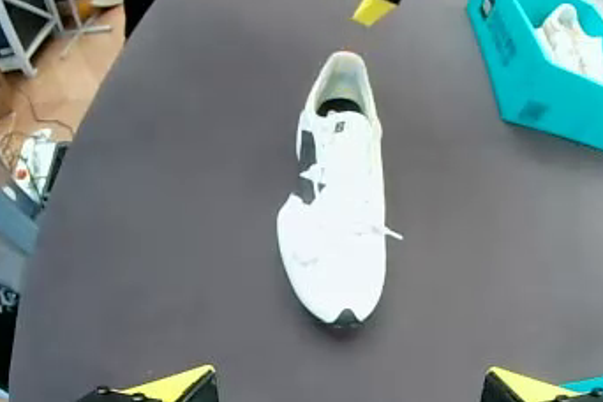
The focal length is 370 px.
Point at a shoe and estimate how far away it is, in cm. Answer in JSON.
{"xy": [332, 230], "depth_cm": 34.5}
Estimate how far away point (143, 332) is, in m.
0.34
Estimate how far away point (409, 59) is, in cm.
56.6
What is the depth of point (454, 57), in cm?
59.3
